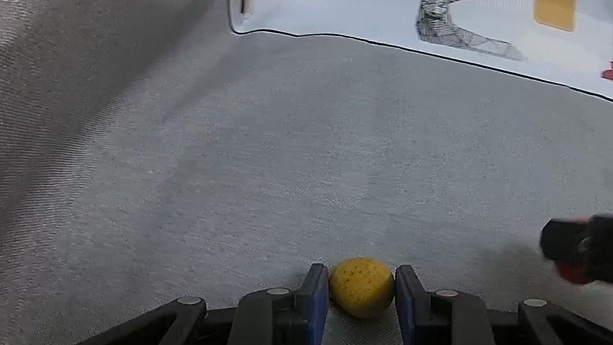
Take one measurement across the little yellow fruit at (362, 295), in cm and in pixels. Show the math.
True size ≈ 2.3 cm
Edges: (362, 257), (362, 318)
Size in pixels = 318 − 257 = 61 px
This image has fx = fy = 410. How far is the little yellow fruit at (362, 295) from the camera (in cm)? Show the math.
Distance = focal length × true size / size in pixels = 410 × 2.3 / 61 = 15.5 cm
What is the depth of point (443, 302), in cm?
10.4
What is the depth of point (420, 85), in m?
0.33
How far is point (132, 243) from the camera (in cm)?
17.3
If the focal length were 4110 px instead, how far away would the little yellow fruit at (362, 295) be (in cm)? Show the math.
Distance = focal length × true size / size in pixels = 4110 × 2.3 / 61 = 155.0 cm
